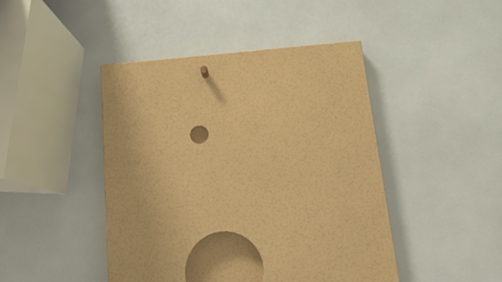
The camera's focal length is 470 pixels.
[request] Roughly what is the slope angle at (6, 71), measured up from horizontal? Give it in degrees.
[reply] Approximately 0 deg.
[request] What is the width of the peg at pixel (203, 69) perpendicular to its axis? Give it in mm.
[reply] Approximately 4 millimeters.
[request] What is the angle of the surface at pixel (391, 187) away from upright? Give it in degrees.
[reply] Approximately 90 deg.
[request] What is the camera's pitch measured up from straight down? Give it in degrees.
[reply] Approximately 12 deg.
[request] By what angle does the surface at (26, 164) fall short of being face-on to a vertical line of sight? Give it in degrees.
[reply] Approximately 90 deg.
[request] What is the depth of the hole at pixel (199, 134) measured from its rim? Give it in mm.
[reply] Approximately 5 millimeters.
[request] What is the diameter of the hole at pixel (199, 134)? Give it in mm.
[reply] Approximately 11 millimeters.
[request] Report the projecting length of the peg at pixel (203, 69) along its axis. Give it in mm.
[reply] Approximately 9 millimeters.
